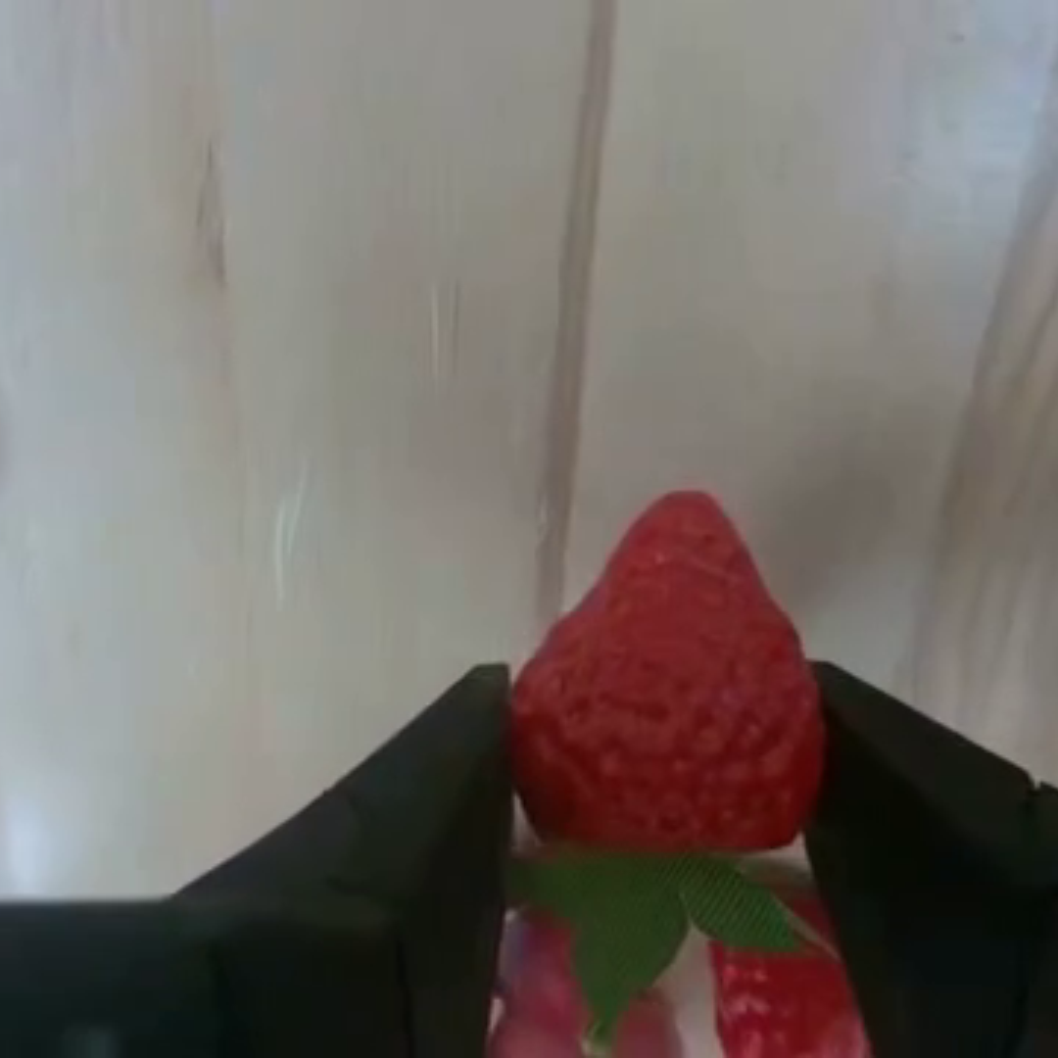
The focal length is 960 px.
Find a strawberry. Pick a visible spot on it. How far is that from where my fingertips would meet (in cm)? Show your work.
Where the fingertips would meet: pixel (653, 698), depth ≈ 10.9 cm
Strawberry: pixel (665, 692), depth ≈ 8.2 cm
Forward = object depth - fingertip depth = 8.2 - 10.9 = -2.7 cm
Right of the fingertips ≈ -0.2 cm
Down from the fingertips ≈ -0.5 cm
Total distance = sqrt(forward^2 + right^2 + down^2) = sqrt((-2.7)^2 + (-0.2)^2 + (-0.5)^2) = 2.8 cm
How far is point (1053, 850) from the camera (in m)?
0.06
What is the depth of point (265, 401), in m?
0.12
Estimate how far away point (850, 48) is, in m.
0.09
